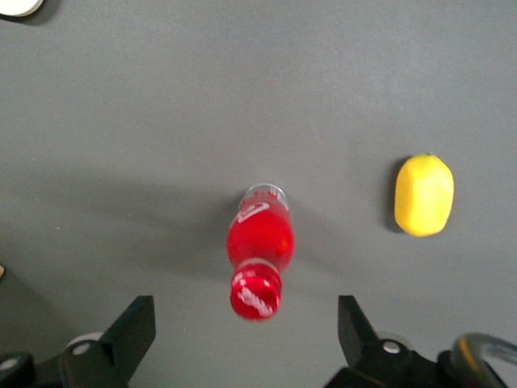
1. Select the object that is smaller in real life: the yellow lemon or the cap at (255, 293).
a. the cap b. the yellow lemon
a
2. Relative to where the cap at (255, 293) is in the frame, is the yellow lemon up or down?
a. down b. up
b
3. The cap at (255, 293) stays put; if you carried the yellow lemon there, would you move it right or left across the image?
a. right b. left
b
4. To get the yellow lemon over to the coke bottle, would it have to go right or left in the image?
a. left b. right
a
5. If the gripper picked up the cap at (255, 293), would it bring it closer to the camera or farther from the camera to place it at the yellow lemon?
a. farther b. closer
a
